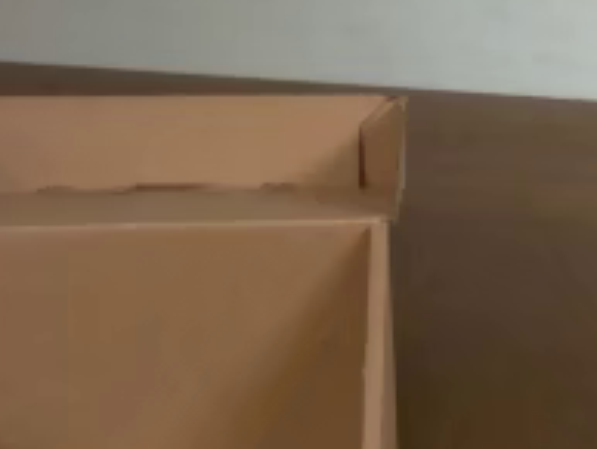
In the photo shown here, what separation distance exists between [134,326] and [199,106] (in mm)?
137

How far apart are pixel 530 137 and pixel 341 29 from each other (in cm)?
14.2

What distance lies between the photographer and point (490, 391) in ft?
1.257

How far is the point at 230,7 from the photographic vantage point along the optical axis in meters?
0.650

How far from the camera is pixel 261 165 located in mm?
438

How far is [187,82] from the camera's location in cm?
66.8

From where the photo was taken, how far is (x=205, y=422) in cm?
34.5

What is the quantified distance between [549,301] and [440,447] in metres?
0.100

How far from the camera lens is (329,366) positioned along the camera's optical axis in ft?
1.079

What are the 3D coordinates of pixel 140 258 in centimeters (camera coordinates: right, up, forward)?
(-4.4, -1.0, 31.7)

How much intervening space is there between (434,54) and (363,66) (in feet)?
0.154

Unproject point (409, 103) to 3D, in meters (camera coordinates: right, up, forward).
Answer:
(0.070, 0.074, 0.617)

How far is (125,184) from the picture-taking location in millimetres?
444

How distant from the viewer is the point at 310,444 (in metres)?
0.345

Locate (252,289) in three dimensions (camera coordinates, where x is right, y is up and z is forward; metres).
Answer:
(-0.012, -0.020, 0.318)

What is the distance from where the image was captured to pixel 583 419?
36.3 centimetres

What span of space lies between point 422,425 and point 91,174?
0.176 metres

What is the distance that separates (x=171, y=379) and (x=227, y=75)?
1.200ft
